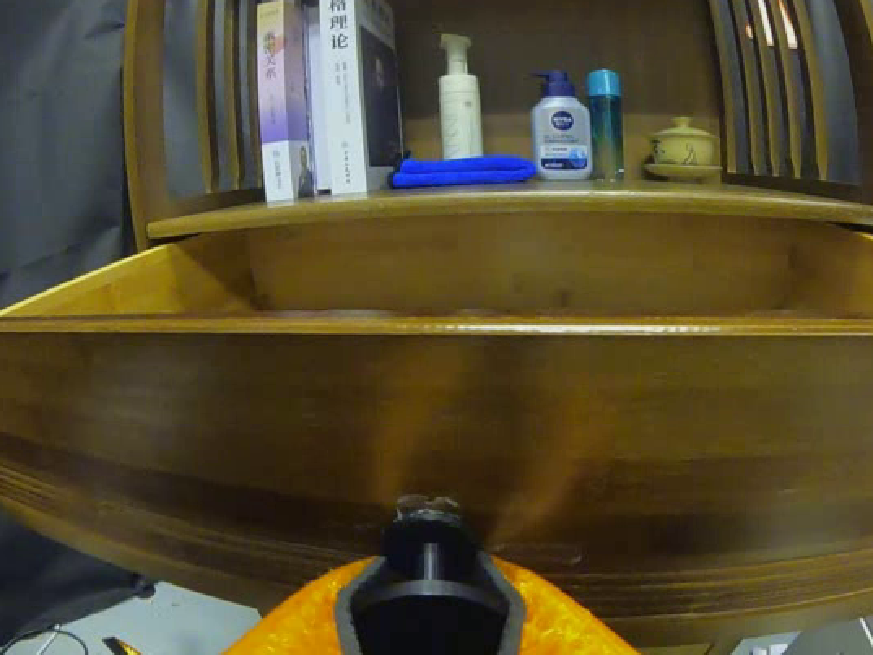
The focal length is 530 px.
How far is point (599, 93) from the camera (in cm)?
47.6
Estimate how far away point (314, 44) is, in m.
0.42
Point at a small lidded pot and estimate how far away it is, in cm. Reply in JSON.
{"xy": [681, 148], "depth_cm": 48.8}
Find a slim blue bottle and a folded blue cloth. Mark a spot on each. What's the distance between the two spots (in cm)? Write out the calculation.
Slim blue bottle: at (605, 122), depth: about 48.9 cm
Folded blue cloth: at (462, 173), depth: about 47.1 cm
Gap across the image: about 17.1 cm
Depth gap = 48.9 - 47.1 = 1.8 cm
Straight-line distance = sqrt(gap across the image^2 + depth gap^2) = sqrt(17.1^2 + 1.8^2) = 17.2 cm
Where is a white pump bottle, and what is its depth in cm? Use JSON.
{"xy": [457, 98], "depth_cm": 49.4}
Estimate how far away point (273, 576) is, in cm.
16.4
